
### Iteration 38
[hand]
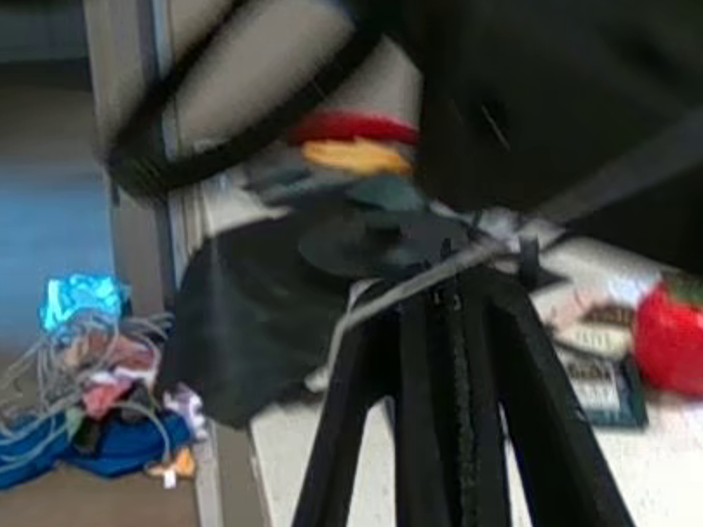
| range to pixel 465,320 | 116mm |
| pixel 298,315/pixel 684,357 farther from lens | Pixel 298,315 |

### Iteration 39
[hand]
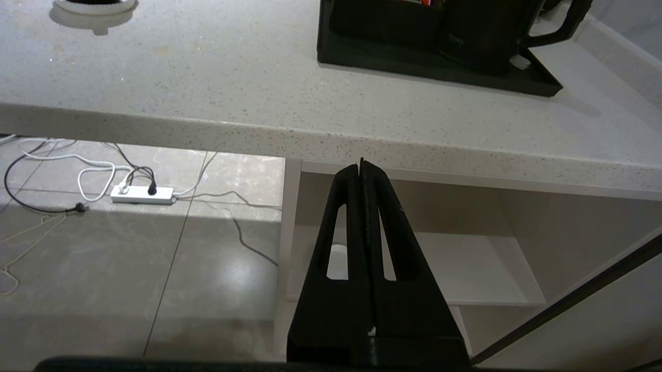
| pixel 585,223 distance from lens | 605mm |
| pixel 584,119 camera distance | 444mm |
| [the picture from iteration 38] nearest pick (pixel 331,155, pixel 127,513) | Pixel 331,155 |

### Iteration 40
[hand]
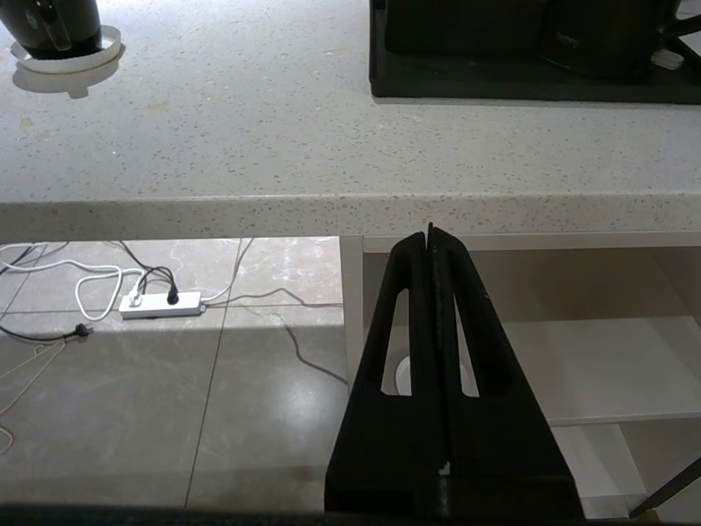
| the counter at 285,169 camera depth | 360mm |
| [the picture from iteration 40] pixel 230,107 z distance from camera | 430mm |
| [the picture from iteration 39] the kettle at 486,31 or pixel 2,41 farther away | The kettle at 486,31 |
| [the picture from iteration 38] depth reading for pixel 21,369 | 2376mm |
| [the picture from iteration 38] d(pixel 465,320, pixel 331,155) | 1017mm |
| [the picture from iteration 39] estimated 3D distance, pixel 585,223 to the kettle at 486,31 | 407mm |
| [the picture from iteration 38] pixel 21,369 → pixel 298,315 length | 1683mm |
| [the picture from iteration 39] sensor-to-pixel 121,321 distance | 940mm |
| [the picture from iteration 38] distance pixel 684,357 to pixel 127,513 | 1446mm |
